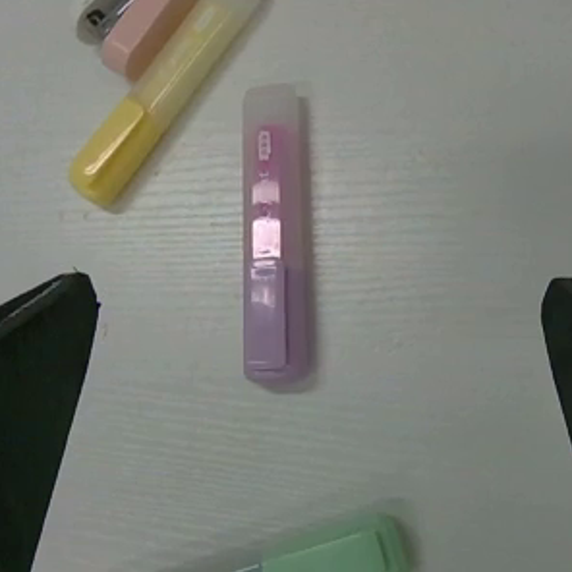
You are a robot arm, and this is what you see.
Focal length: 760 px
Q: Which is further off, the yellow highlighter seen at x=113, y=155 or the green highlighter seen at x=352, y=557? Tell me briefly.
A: The yellow highlighter is deeper.
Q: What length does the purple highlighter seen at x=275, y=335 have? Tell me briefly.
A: Looks like 11.6 centimeters.
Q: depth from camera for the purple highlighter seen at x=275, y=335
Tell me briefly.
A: Close to 27.3 centimeters.
